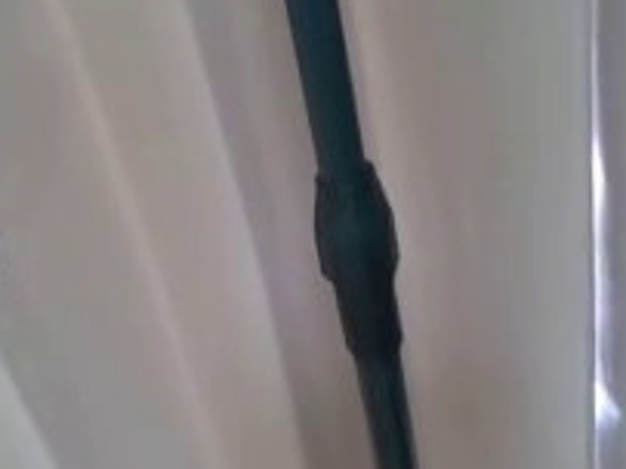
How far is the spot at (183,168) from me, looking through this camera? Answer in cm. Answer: About 58.2 cm.
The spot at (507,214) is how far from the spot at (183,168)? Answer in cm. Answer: About 19.8 cm apart.
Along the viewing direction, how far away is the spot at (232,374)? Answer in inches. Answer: Its depth is about 27.5 in.
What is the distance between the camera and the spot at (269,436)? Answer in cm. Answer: Around 72.9 cm.
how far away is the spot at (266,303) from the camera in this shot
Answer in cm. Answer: Approximately 63.3 cm.
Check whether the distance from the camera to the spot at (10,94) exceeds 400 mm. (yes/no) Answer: Yes
